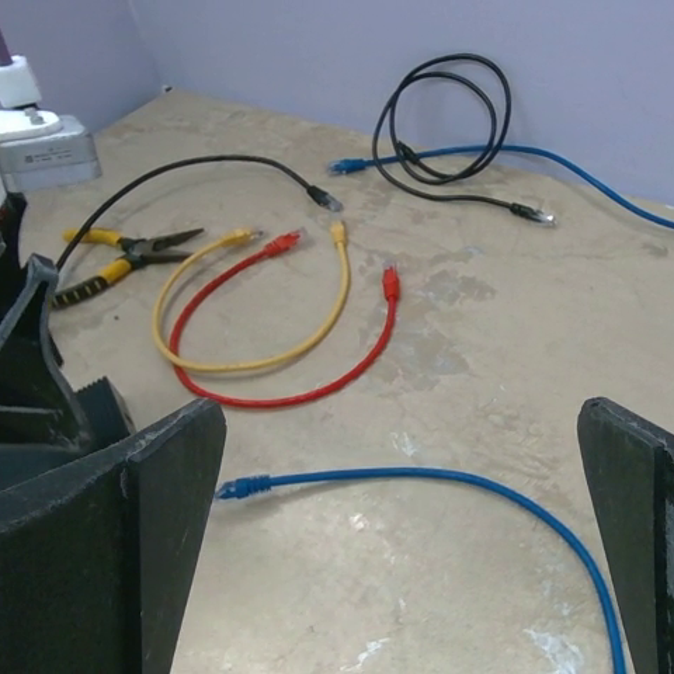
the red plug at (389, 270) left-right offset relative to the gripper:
Left: 1.3 centimetres
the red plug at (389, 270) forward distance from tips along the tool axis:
32.8 centimetres
